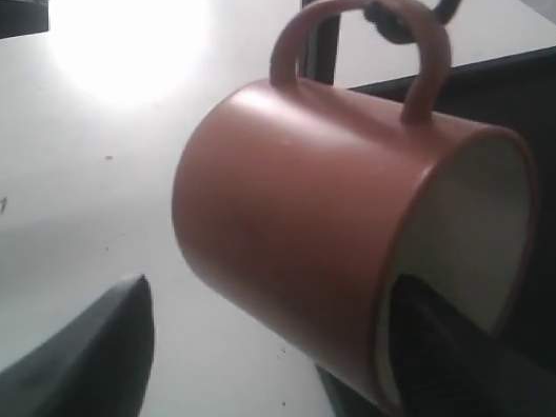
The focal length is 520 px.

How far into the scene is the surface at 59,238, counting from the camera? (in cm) 41.3
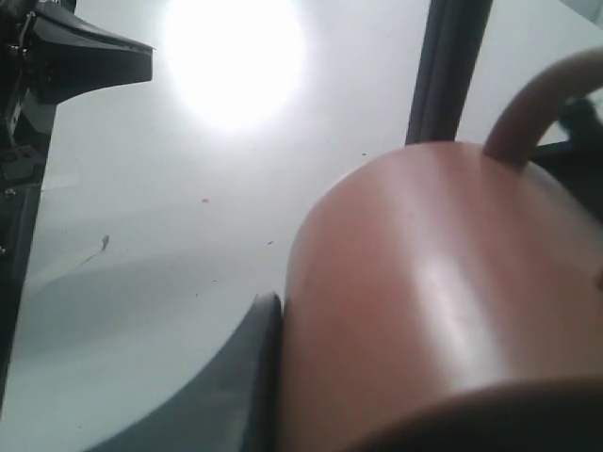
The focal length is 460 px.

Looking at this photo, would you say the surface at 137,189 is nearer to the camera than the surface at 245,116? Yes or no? Yes.
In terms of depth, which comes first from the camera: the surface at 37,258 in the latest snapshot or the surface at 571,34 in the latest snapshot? surface at 37,258 in the latest snapshot
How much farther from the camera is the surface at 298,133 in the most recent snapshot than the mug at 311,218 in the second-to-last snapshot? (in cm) 37.3
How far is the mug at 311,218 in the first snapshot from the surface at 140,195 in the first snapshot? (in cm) 34.3
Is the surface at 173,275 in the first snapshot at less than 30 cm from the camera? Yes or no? No.
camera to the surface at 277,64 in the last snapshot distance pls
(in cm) 60.0
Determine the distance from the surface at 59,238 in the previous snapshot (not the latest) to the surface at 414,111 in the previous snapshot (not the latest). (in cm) 35.4
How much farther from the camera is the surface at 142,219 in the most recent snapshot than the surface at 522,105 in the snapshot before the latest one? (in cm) 14.0
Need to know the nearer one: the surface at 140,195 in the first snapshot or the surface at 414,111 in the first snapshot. surface at 414,111 in the first snapshot
